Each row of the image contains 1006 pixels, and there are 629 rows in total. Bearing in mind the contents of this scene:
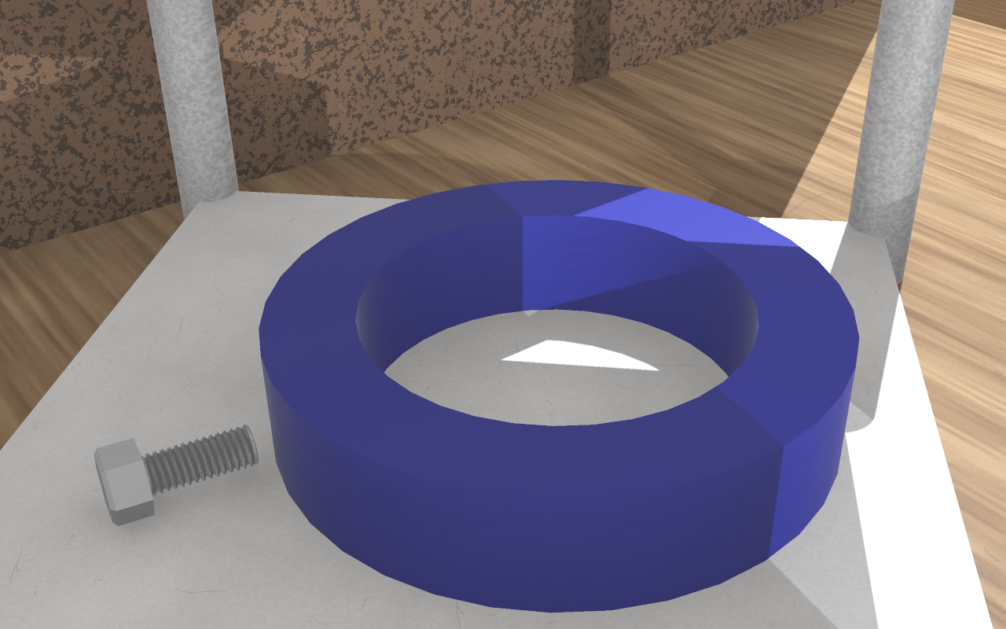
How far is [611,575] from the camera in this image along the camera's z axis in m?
0.189

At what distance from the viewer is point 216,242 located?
0.993 feet

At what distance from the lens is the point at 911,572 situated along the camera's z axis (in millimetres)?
199

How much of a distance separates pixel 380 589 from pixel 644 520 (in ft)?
0.151

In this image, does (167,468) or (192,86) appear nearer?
(167,468)

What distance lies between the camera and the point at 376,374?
0.209m

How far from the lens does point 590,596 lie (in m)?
0.191

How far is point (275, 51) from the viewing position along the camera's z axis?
1.164ft

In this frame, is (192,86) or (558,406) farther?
(192,86)

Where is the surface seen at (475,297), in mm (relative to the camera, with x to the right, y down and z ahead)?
(-6, -4, 266)

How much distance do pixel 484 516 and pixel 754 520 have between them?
1.78 inches

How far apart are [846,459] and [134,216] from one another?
0.219 meters

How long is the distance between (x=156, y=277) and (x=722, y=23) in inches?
10.57

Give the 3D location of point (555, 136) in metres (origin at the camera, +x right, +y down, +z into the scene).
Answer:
(0.017, -0.059, 0.394)

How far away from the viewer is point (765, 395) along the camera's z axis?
0.202 meters

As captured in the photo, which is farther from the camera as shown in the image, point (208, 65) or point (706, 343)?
point (208, 65)

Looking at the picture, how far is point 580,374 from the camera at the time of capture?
25.0 centimetres
